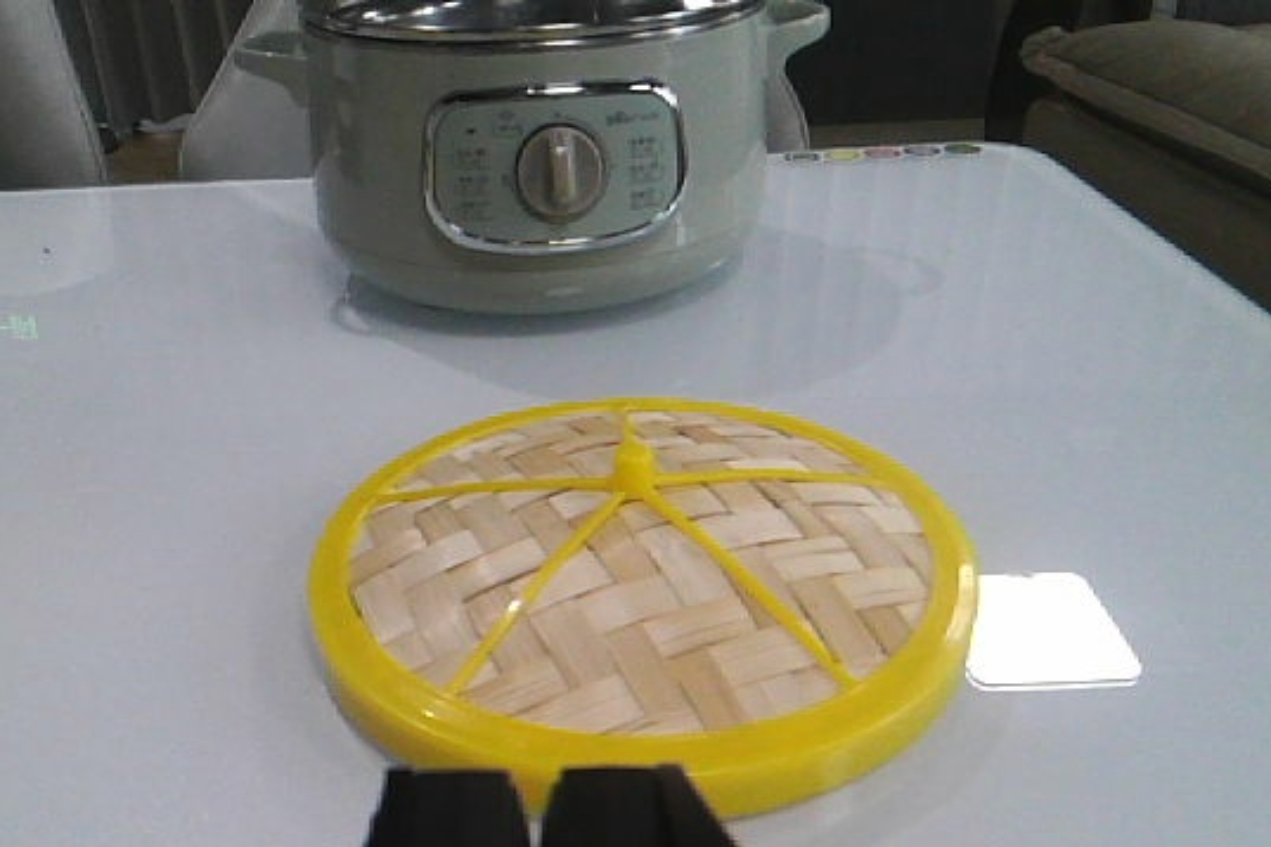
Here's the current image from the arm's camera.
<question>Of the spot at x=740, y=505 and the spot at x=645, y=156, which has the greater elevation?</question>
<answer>The spot at x=645, y=156.</answer>
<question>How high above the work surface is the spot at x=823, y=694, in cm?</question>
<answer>2.4 cm.</answer>
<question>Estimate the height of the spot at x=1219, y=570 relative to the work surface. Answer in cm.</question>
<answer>0.0 cm.</answer>
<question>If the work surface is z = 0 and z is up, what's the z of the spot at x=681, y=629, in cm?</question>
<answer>3.2 cm.</answer>
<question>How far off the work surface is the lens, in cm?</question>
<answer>24.5 cm.</answer>
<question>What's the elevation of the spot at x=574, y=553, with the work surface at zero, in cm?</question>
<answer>3.8 cm.</answer>
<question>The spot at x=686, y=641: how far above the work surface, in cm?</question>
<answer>3.1 cm.</answer>
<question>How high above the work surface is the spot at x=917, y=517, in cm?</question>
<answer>2.4 cm.</answer>
